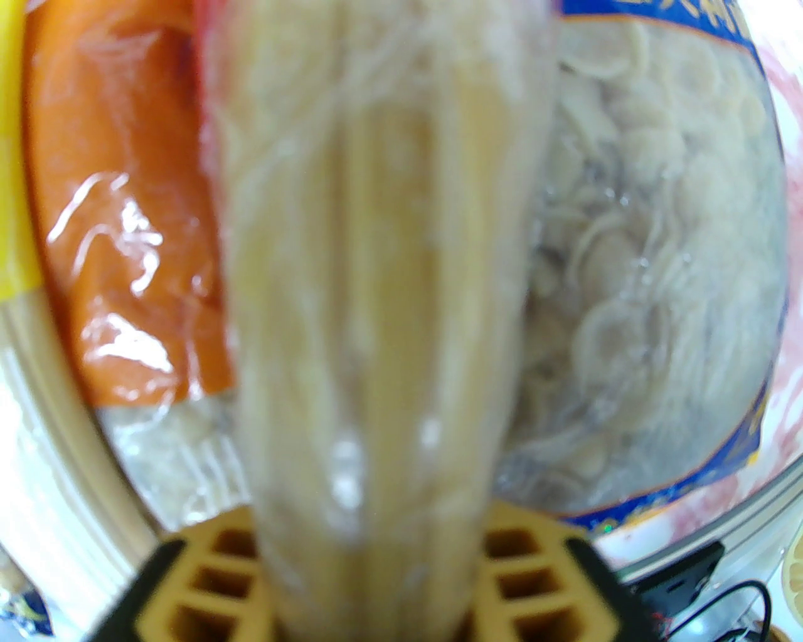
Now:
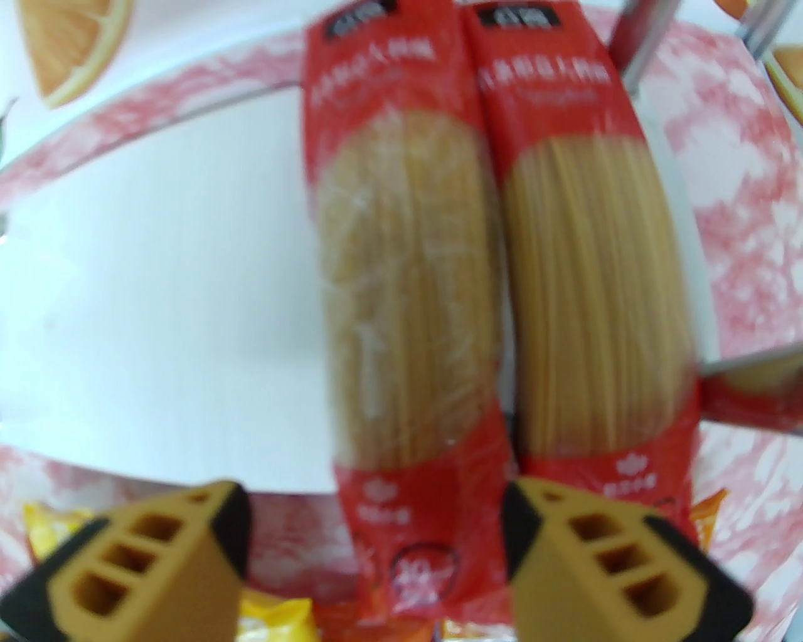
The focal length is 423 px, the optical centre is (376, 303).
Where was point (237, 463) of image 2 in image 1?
out of view
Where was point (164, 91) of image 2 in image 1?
out of view
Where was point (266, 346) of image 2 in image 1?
out of view
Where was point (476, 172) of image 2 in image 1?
out of view
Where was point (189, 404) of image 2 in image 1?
out of view
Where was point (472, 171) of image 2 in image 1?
out of view
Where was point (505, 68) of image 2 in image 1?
out of view
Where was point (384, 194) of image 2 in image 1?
out of view
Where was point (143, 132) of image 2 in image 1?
out of view
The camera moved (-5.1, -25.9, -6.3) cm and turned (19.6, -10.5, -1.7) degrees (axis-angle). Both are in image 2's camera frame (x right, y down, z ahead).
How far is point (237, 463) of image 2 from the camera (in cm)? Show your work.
Same point in image 1: out of view, so can't triangulate
Depth by eye ≈ 16.8 cm
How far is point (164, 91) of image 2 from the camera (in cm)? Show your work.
Same point in image 1: out of view, so can't triangulate
Depth by eye ≈ 30.4 cm
